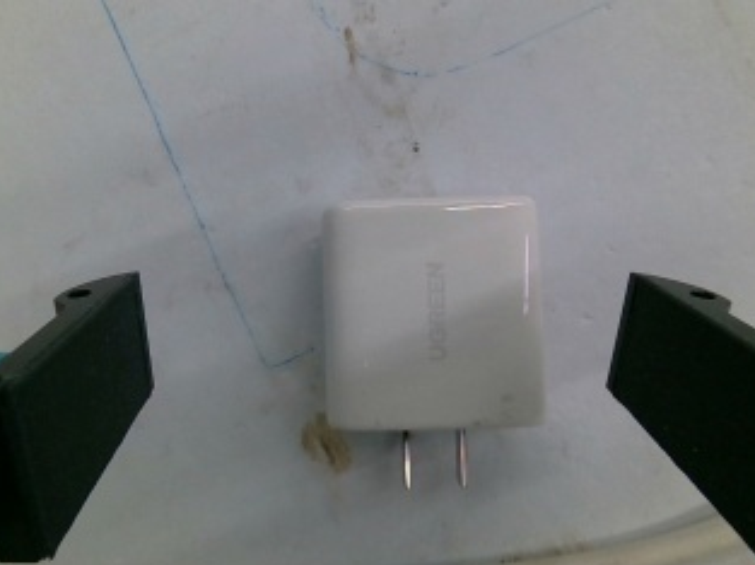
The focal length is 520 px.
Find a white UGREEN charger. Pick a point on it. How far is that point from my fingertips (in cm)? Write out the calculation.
Where the fingertips would meet: pixel (380, 319), depth ≈ 11.2 cm
White UGREEN charger: pixel (430, 259), depth ≈ 10.7 cm
Ahead = object depth − fingertip depth = 10.7 − 11.2 = -0.5 cm
Right of the fingertips ≈ 1.0 cm
Down from the fingertips ≈ -1.3 cm
Straight-line distance = √(ahead² + right² + down²) = √((-0.5)² + 1.0² + (-1.3)²) = 1.7 cm
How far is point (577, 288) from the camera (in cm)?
13.2
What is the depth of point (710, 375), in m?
0.077
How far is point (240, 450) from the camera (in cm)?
13.4
